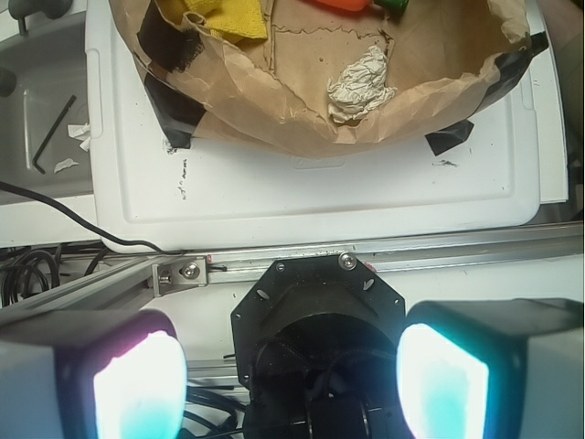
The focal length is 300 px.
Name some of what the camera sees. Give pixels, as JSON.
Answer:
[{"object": "metal rail", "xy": [365, 257]}]

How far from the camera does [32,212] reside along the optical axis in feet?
0.919

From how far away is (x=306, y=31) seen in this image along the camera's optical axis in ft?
0.895

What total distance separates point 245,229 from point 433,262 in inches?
6.85

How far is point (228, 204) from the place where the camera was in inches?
10.69

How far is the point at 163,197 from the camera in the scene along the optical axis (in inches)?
10.69

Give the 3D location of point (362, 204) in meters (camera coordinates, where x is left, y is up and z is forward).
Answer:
(-0.077, 0.018, 0.273)

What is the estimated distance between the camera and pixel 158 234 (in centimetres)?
27.0

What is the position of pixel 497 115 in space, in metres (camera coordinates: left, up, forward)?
(-0.214, 0.105, 0.277)

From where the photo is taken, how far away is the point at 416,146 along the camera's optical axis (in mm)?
276

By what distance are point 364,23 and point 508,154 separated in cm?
18.7

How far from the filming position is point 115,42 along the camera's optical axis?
27.6 cm

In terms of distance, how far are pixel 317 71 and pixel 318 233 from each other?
0.486 ft

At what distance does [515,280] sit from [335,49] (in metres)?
0.276

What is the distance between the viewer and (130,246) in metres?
0.270
